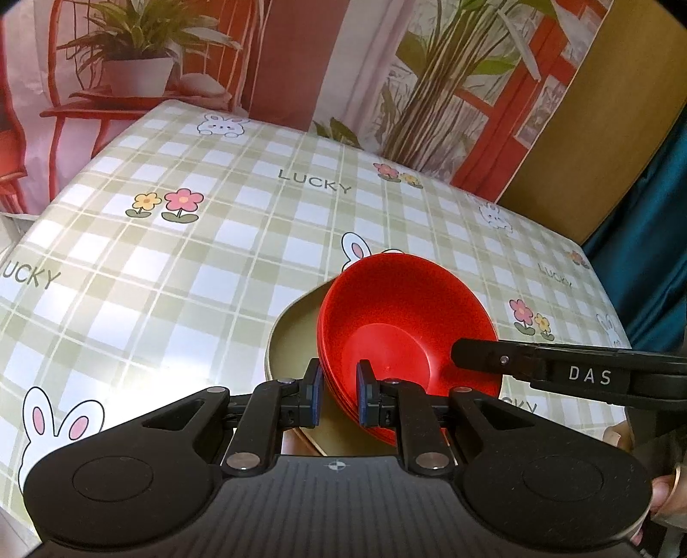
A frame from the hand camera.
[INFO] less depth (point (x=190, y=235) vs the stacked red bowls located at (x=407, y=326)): the stacked red bowls located at (x=407, y=326)
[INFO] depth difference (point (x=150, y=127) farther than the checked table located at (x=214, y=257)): 4 inches
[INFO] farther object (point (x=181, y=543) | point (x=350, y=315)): point (x=350, y=315)
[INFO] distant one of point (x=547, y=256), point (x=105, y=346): point (x=547, y=256)
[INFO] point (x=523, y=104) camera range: 16 inches
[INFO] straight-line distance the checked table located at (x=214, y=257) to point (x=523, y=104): 20 inches
